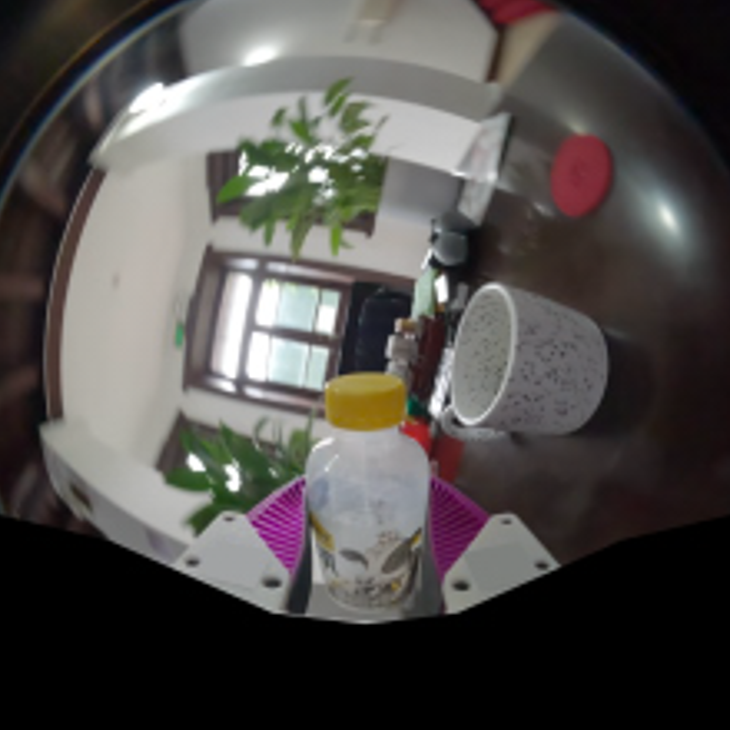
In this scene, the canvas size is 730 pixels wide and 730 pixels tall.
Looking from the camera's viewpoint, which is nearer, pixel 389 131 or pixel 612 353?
pixel 612 353

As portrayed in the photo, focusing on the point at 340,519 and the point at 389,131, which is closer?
the point at 340,519

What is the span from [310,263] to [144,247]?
6.697 feet

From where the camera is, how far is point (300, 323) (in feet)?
11.966

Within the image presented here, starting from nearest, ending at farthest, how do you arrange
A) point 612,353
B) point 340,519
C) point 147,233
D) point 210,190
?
1. point 340,519
2. point 612,353
3. point 147,233
4. point 210,190

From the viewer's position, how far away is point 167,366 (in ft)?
10.528

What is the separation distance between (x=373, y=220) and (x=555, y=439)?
11.523 feet

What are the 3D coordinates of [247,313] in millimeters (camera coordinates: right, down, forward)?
(-1551, -674, 3567)

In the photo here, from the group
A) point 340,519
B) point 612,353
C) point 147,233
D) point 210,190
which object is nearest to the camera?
point 340,519

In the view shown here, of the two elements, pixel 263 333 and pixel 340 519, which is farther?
pixel 263 333

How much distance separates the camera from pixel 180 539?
0.930 meters

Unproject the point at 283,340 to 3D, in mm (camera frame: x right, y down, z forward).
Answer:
(-1050, -320, 3648)

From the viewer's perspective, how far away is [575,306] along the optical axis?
0.172 metres

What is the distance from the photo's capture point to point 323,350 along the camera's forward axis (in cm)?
370.4

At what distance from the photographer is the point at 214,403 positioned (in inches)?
131.12

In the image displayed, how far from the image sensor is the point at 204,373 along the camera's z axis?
352.0cm

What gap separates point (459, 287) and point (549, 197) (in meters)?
0.215

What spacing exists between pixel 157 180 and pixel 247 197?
1295mm

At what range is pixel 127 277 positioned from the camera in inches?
84.90

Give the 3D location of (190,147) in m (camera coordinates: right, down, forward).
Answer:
(-1.055, -1.304, 1.098)

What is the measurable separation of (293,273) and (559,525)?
374.0 centimetres

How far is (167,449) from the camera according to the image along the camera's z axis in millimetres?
2952

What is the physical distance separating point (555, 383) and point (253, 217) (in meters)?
0.653
